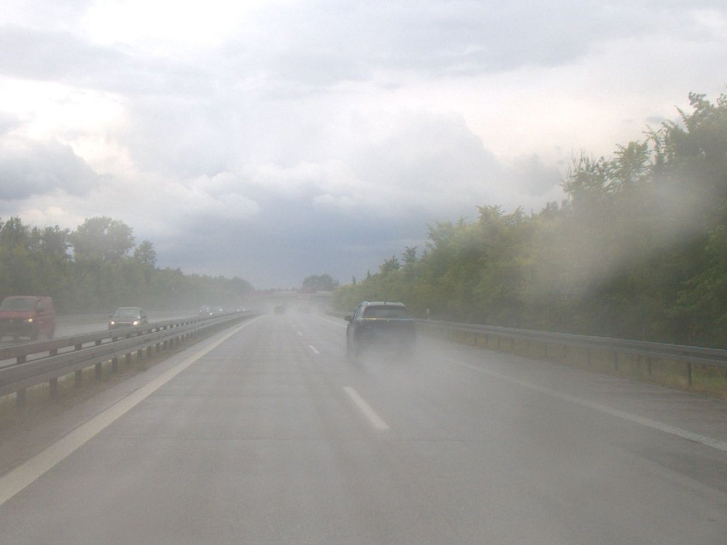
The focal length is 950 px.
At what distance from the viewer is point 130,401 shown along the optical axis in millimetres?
14388

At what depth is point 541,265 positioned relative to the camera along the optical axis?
39.5m

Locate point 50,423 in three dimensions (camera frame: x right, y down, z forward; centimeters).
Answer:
(-404, 186, 1195)

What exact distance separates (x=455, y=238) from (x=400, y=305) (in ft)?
96.9

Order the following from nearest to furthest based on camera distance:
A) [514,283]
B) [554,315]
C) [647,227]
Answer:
[647,227], [554,315], [514,283]

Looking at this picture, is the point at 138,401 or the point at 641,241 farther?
the point at 641,241

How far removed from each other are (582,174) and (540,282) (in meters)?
9.19

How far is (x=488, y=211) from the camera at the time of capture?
47.0 metres

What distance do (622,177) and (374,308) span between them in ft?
37.0

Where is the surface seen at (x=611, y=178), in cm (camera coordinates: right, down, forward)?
(812, -294, 3183)

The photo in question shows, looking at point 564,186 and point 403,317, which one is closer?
point 403,317

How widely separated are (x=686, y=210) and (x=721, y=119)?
7.82 ft

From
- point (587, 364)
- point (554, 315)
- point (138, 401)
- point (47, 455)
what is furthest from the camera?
point (554, 315)

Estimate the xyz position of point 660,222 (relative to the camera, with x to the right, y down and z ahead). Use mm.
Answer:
(7813, -1256, 25679)

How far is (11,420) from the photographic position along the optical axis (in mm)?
11929

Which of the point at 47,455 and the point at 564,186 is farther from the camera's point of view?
the point at 564,186

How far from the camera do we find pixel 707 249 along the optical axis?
23.9 metres

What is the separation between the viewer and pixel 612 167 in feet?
105

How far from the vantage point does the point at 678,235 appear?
24316 millimetres

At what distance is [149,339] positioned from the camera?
80.0 ft

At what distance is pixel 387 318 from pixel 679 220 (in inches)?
297

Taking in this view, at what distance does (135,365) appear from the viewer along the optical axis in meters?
21.0

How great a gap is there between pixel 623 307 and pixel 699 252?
6302 mm
